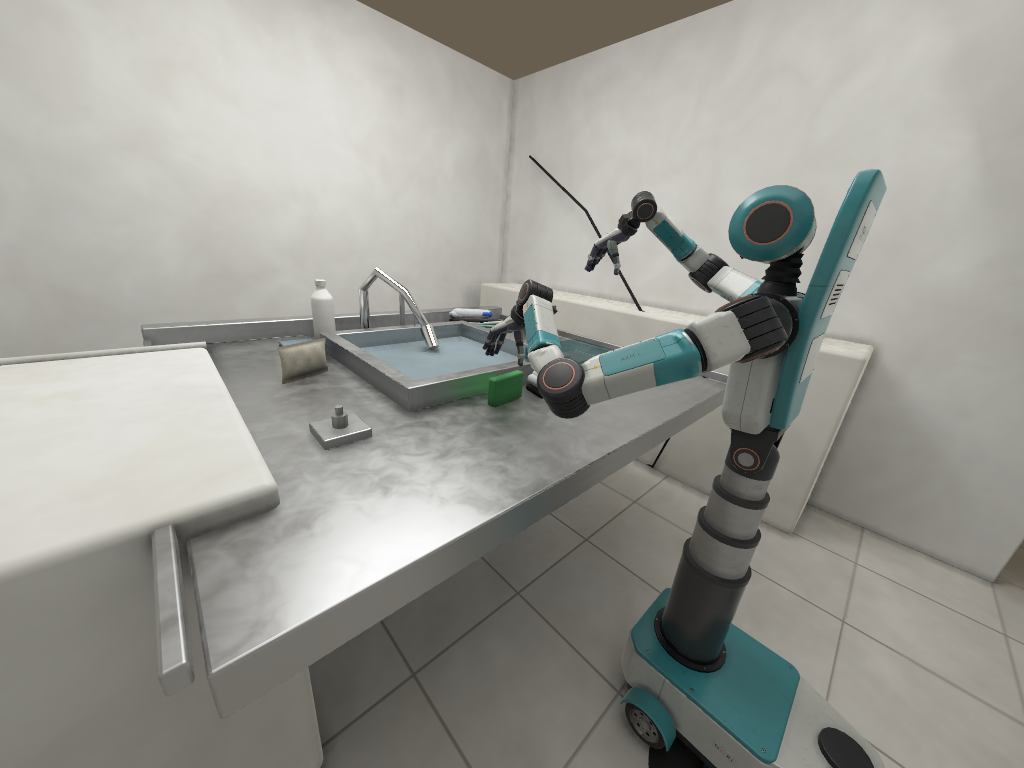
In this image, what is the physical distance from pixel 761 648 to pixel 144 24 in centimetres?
354.2

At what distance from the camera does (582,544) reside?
169.5 centimetres

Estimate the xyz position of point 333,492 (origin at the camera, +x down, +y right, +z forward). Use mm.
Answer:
(204, -336, 688)

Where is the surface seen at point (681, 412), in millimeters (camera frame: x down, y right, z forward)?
(93, 554, 1196)

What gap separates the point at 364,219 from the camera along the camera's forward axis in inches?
103.66

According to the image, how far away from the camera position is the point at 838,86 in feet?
5.695

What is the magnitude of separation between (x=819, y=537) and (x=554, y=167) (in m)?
3.029

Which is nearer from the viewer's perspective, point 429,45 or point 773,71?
point 773,71

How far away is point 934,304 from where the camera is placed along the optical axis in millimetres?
1643

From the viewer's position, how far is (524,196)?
10.659 feet

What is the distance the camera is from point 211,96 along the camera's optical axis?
6.354ft

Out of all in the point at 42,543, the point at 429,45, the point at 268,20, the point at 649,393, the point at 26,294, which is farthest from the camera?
the point at 429,45

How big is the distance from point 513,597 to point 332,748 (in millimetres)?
669

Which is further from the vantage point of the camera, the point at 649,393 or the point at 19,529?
the point at 649,393

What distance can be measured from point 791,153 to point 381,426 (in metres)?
2.415

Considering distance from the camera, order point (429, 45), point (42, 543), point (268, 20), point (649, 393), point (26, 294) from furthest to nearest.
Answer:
point (429, 45) > point (268, 20) > point (26, 294) > point (649, 393) > point (42, 543)

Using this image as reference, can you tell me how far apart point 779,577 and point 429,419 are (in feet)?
5.579

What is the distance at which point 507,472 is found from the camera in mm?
795

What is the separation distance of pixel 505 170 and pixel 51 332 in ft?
10.392

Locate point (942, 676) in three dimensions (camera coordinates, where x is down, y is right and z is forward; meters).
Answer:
(1.005, 1.478, 1.255)

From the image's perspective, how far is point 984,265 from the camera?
1.525m

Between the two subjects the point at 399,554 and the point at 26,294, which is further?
the point at 26,294

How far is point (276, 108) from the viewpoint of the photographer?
6.979 feet
